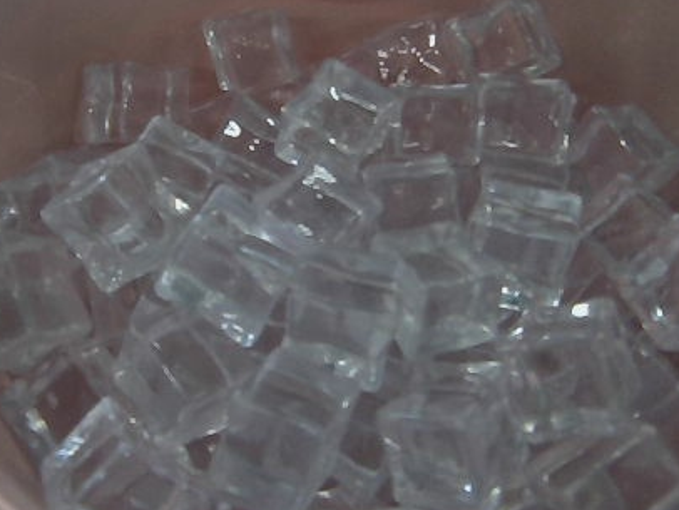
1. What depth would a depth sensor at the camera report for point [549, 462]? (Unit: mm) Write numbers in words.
one hundred seventy-four millimetres
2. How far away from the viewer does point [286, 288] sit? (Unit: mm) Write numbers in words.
one hundred eighty-one millimetres
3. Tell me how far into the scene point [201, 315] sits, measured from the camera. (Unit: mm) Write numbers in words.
one hundred eighty millimetres
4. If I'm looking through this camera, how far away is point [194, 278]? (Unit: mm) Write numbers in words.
one hundred eighty millimetres
